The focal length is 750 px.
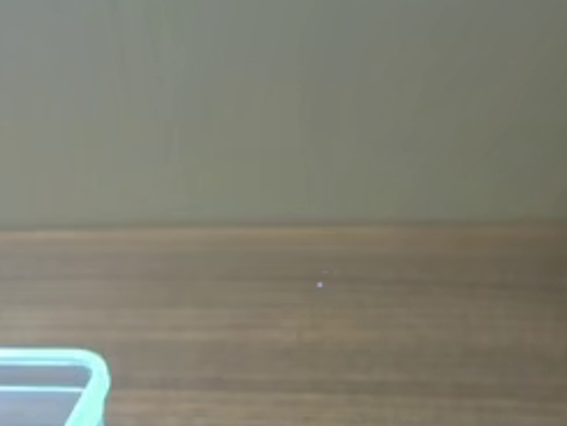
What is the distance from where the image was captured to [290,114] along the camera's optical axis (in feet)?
1.995

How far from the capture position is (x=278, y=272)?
56.8cm

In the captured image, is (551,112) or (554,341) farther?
(551,112)

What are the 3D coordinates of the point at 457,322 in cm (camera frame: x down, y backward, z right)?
(7.2, -48.1, 11.5)

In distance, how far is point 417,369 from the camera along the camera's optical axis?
43.9cm

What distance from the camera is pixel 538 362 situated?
433mm

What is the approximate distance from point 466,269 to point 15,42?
392 millimetres

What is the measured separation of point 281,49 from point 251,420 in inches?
11.69

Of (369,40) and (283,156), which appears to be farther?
(283,156)

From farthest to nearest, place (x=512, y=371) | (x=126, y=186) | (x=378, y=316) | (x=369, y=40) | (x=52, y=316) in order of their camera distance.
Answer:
1. (x=126, y=186)
2. (x=369, y=40)
3. (x=52, y=316)
4. (x=378, y=316)
5. (x=512, y=371)

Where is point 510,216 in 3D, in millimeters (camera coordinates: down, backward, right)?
(3, -616, 192)

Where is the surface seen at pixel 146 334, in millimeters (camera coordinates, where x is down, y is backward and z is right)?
(80, -503, -88)

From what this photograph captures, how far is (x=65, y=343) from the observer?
50.0 cm

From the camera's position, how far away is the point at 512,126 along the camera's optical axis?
0.585m

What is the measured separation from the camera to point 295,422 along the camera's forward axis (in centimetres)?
40.5

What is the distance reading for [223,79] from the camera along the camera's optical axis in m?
0.604

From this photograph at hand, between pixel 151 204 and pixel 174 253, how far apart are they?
65 mm

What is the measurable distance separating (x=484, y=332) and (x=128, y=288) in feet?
0.854

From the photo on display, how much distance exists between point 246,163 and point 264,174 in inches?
0.70

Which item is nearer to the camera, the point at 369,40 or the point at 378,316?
the point at 378,316

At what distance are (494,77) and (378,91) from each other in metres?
0.090

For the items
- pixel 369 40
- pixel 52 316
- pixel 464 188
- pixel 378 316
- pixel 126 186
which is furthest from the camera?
pixel 126 186

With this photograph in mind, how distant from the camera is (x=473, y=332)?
0.471 m
